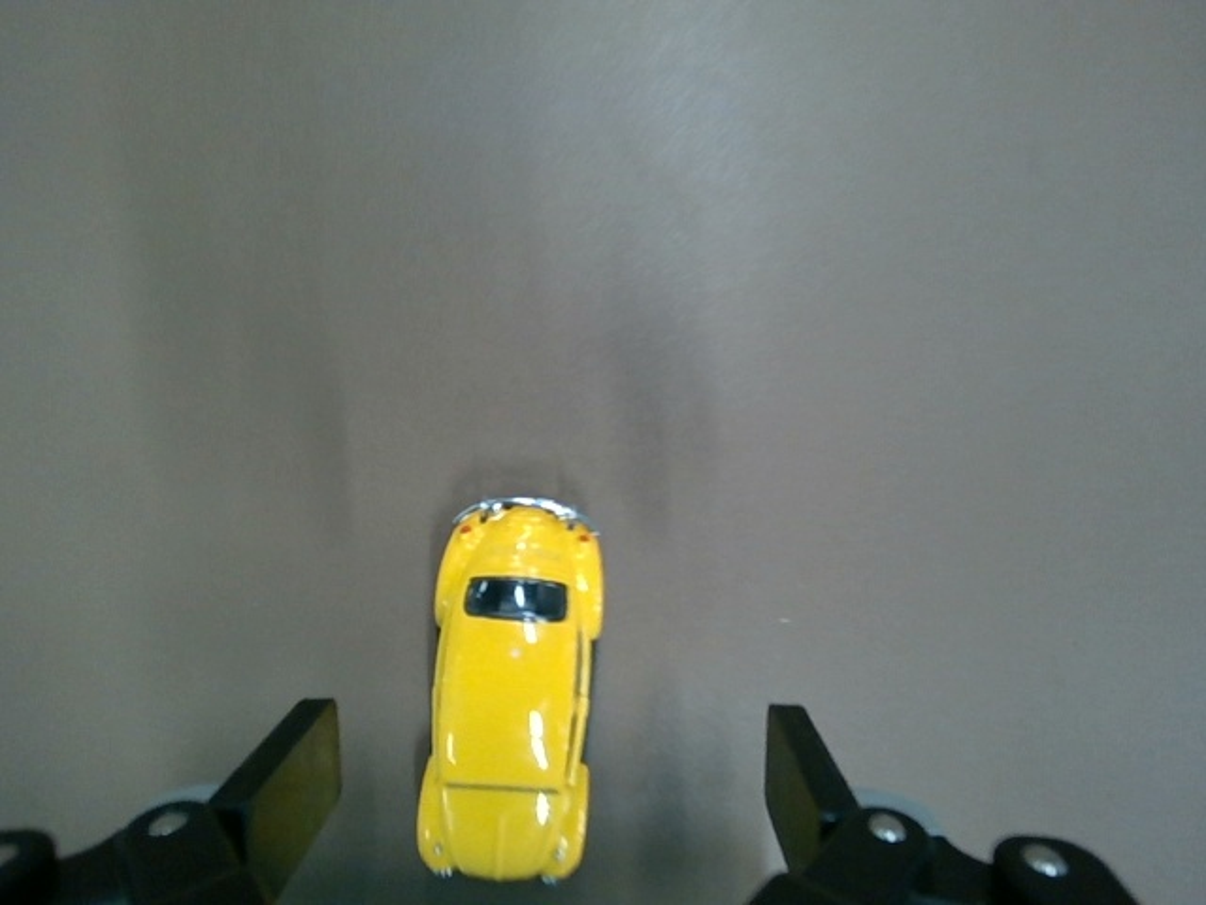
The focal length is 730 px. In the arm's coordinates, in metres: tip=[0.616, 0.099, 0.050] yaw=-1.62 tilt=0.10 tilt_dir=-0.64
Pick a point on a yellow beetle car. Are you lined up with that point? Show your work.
Yellow beetle car: at (504, 796)
Where the gripper would land: (559, 693)
Gap right in the picture ~ -0.014 m
Gap up in the picture ~ -0.025 m
Picture right, in the arm's axes = (cos(yaw), sin(yaw)) = (cos(-1.62), sin(-1.62)) = (-0.049, -0.999)
Picture up, in the arm's axes = (-sin(yaw), cos(yaw)) = (0.999, -0.049)
Move = gap right * picture right + gap up * picture up = -0.014 * (-0.049, -0.999) + (-0.025) * (0.999, -0.049) = (-0.024, 0.015) m
New position = tip + move = (0.616, 0.099) + (-0.024, 0.015) = (0.592, 0.114) m
Length of the move = sqrt((-0.024)**2 + 0.015**2) = 0.028 m
Lined up (within 0.02 m)? 0.028 >= 0.02, so no
